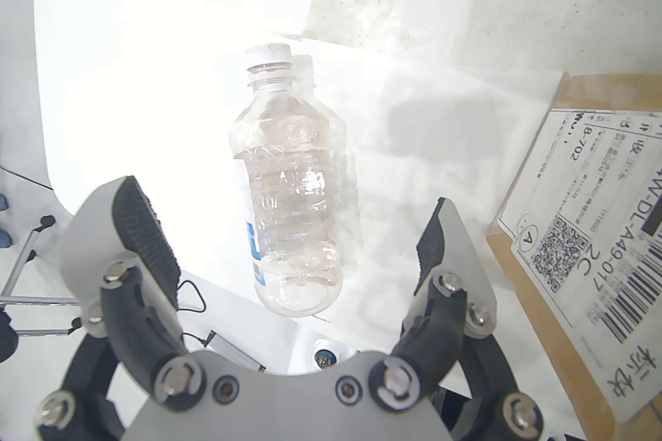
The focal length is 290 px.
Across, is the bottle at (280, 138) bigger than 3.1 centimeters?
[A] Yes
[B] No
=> [A] Yes
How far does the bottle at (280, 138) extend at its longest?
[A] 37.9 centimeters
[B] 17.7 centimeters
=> [B] 17.7 centimeters
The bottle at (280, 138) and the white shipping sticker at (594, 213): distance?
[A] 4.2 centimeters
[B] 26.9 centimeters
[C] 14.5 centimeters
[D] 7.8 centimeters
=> [C] 14.5 centimeters
